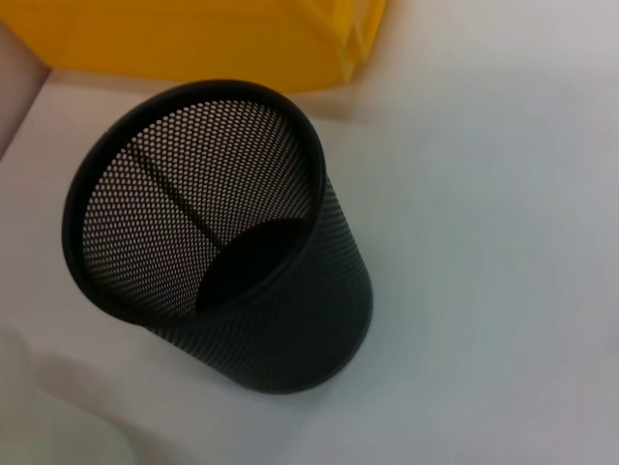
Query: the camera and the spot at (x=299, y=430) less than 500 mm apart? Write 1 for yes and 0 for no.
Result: 1
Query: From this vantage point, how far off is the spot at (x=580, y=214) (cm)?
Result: 24.8 cm
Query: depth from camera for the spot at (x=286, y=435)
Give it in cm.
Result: 23.9 cm
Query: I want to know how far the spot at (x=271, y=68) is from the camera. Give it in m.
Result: 0.291 m
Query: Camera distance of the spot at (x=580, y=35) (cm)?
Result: 28.7 cm
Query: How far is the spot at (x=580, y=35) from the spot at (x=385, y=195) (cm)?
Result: 12.3 cm
